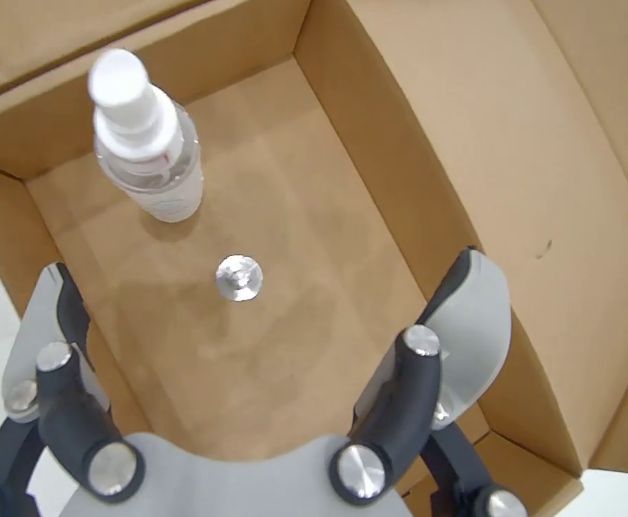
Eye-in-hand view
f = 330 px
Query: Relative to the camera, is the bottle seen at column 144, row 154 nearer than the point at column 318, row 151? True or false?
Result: True
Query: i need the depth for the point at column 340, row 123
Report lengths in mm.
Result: 225 mm
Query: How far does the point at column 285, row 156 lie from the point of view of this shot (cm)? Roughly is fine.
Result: 22 cm
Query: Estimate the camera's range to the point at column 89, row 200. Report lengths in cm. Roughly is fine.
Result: 19 cm
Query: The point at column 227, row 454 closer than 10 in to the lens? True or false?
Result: True
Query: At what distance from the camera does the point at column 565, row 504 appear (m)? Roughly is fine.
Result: 0.20 m
